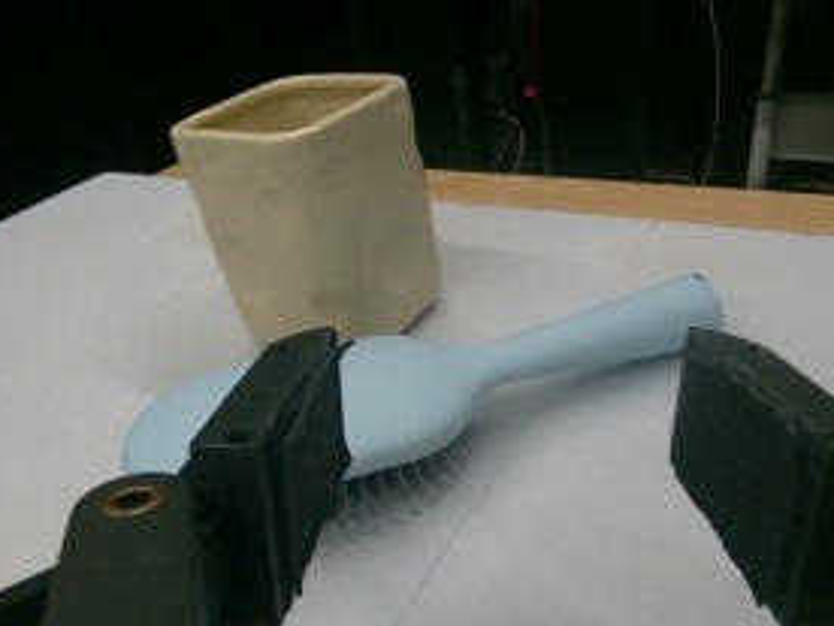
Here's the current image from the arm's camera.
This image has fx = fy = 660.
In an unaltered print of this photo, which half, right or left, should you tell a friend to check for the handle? right
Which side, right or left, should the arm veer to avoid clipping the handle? left
